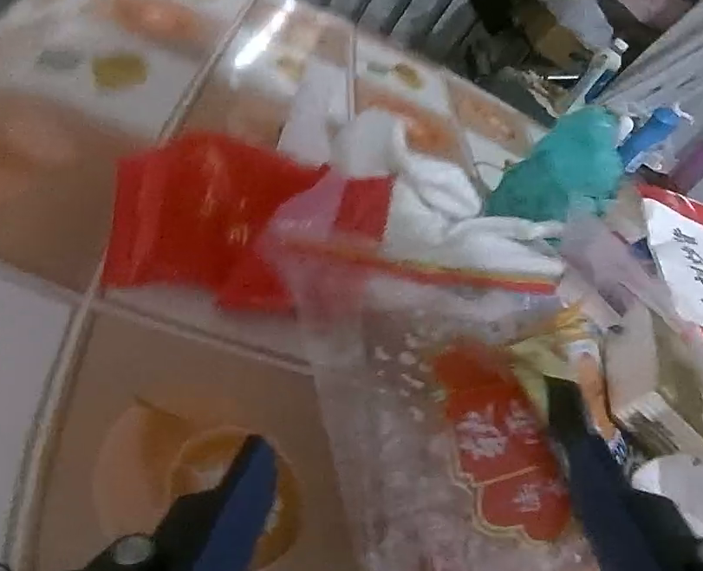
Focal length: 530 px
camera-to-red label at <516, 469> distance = 14.3cm
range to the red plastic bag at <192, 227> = 16.6cm
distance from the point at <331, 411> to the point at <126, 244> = 7.9cm
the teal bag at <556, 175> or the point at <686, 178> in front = the teal bag at <556, 175>
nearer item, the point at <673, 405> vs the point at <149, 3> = the point at <673, 405>
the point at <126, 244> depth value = 15.1cm
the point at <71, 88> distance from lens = 22.1cm
